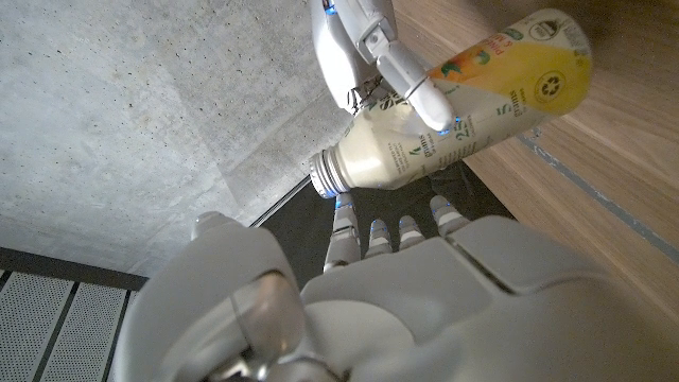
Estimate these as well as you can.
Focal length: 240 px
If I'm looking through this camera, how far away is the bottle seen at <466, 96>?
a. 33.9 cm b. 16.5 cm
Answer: b
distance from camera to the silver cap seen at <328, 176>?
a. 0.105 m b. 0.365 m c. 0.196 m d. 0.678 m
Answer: c
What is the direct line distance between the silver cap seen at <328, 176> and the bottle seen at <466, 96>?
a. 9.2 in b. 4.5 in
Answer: b
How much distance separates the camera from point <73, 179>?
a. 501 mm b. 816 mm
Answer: b
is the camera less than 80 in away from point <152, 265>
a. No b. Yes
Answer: b
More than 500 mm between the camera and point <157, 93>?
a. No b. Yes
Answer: b
